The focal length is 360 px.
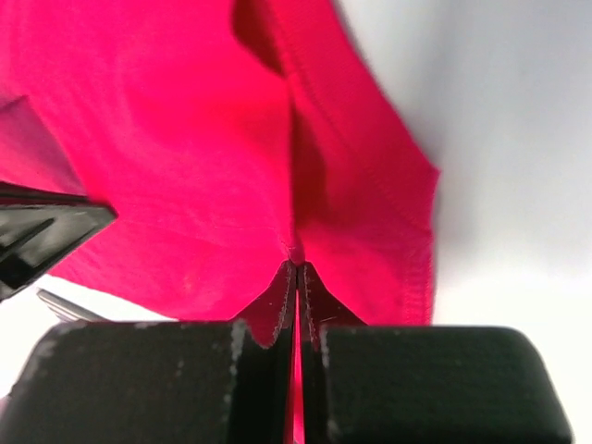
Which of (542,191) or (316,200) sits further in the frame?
(316,200)

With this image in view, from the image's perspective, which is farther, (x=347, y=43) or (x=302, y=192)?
(x=302, y=192)

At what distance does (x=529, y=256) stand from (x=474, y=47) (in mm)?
80

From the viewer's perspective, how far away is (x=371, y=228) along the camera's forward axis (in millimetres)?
164

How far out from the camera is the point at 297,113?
0.496 ft

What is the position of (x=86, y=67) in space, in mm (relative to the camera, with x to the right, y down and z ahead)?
(-122, -84, 199)

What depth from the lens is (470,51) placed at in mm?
107

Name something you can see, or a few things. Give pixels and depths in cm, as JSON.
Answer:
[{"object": "hem", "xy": [400, 171], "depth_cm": 14.4}]

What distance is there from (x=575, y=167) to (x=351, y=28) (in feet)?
0.278

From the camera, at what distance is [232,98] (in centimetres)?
16.6

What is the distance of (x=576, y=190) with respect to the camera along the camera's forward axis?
11.2 cm

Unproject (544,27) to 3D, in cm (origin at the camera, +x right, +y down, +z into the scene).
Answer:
(6.7, -5.2, 9.7)

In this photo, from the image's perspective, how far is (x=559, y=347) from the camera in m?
0.154

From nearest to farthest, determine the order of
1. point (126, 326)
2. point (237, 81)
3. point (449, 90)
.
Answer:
point (126, 326) → point (449, 90) → point (237, 81)

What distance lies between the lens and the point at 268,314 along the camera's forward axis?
0.322 feet

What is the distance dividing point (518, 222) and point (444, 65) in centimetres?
6.3

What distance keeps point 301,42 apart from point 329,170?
0.172ft

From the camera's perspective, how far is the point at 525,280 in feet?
0.463
